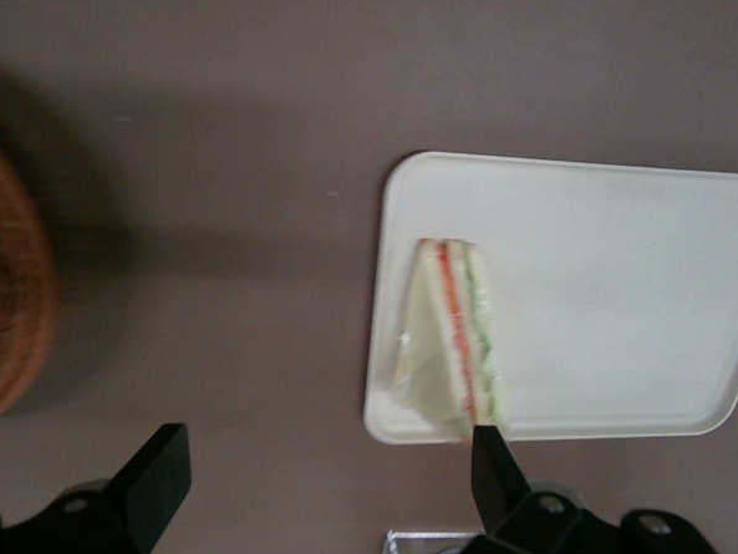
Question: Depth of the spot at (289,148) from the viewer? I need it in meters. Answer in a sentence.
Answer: From where the picture was taken, the spot at (289,148) is about 0.345m away.

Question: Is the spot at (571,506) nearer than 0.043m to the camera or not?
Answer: no

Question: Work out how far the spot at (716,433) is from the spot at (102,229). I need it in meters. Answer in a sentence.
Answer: The distance separating the spot at (716,433) and the spot at (102,229) is roughly 0.618m.

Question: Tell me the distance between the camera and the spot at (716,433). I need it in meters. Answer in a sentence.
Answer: From the viewpoint of this photo, the spot at (716,433) is 0.509m away.

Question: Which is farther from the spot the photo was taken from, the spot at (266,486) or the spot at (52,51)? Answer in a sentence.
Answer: Depth comparison of the spot at (266,486) and the spot at (52,51): the farther is the spot at (266,486).

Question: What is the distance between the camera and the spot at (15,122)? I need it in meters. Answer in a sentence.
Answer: In this image, the depth of the spot at (15,122) is roughly 0.315m.

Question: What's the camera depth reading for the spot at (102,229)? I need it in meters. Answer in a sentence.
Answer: Along the camera's viewing axis, the spot at (102,229) is 0.350m out.

